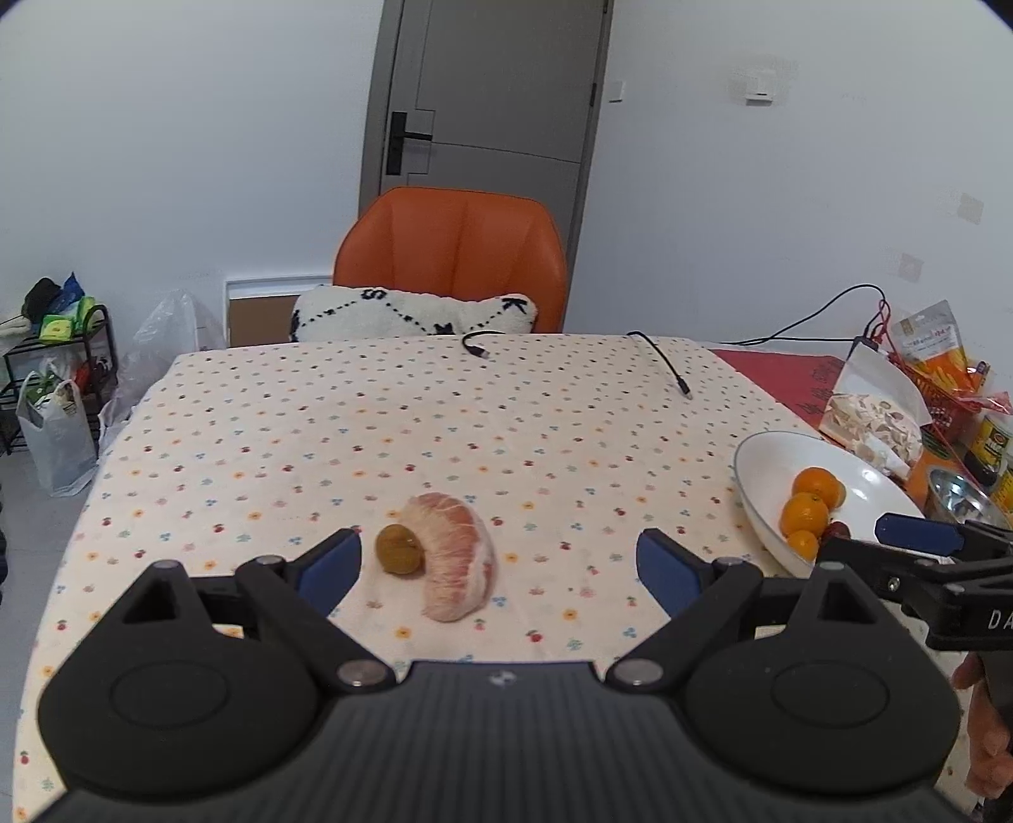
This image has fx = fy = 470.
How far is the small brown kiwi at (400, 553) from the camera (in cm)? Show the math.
Real size ≈ 2.9 cm
Edges: (386, 526), (410, 573)
Size in the image = √((410 − 386)² + (573 − 526)²) = 53 px
Depth = focal length × real size ÷ size in the image = 470 × 2.9 ÷ 53 = 25.7 cm
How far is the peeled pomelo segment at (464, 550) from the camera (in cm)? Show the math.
Real size ≈ 3.8 cm
Edges: (424, 561), (491, 544)
Size in the image = √((491 − 424)² + (561 − 544)²) = 69 px
Depth = focal length × real size ÷ size in the image = 470 × 3.8 ÷ 69 = 25.9 cm
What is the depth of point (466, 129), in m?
1.473
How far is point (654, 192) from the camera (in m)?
1.376
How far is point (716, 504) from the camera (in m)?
0.340
